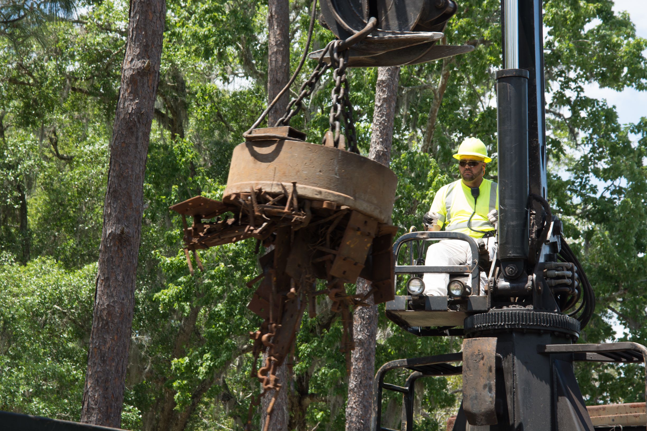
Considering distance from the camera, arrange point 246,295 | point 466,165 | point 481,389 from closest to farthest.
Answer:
point 481,389, point 466,165, point 246,295

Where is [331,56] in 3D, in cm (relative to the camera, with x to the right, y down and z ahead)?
(5, -85, 759)

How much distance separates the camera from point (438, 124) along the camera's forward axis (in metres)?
31.9

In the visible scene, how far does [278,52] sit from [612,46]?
9063 millimetres

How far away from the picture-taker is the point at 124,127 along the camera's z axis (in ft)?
55.1

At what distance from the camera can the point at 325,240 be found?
6914 millimetres

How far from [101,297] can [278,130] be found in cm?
951

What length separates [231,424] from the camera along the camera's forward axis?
4747cm

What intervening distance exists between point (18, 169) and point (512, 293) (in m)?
31.7

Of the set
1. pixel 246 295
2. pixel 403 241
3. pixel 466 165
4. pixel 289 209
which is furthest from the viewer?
pixel 246 295

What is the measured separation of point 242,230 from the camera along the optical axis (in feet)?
22.5

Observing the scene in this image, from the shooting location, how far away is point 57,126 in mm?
41312

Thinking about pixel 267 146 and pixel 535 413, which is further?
pixel 535 413

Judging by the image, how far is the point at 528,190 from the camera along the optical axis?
381 inches

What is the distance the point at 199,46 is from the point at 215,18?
1123 millimetres

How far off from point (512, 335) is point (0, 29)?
72.0 ft

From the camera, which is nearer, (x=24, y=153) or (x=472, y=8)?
(x=472, y=8)

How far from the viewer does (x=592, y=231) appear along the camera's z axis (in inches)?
1238

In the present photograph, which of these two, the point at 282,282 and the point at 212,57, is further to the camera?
the point at 212,57

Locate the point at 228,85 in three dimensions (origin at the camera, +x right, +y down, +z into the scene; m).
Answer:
(-2.55, -3.53, 38.41)

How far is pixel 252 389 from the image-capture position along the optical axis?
3484cm

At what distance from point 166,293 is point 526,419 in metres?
21.8

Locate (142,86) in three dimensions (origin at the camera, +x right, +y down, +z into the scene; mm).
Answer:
(-2180, -1545, 17078)
